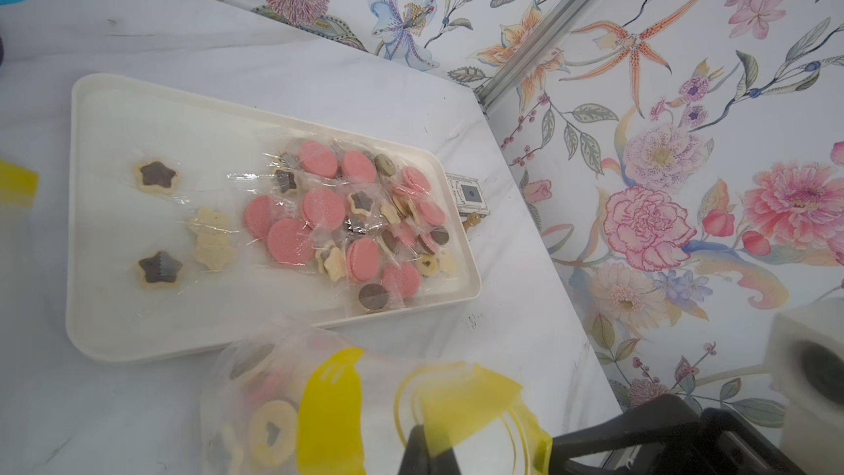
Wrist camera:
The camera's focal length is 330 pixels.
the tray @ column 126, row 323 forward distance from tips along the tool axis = 12.2 centimeters.
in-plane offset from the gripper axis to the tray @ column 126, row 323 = Left by 21.2 centimeters, down by 5.1 centimeters.
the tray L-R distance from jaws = Left by 21.2 centimeters.
